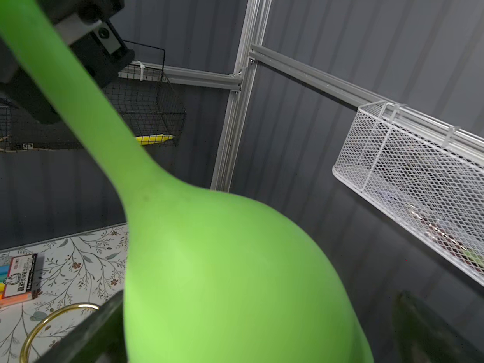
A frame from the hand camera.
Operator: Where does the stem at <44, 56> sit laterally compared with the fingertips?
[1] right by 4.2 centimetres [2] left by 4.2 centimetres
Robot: [2]
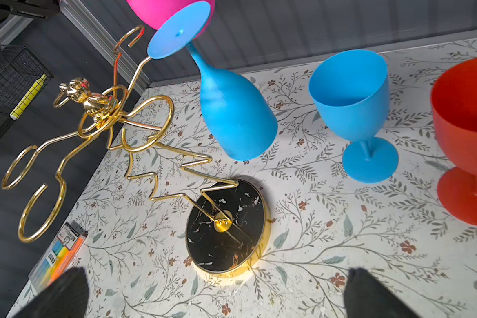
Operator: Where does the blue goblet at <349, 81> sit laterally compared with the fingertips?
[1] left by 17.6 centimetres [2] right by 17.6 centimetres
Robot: [2]
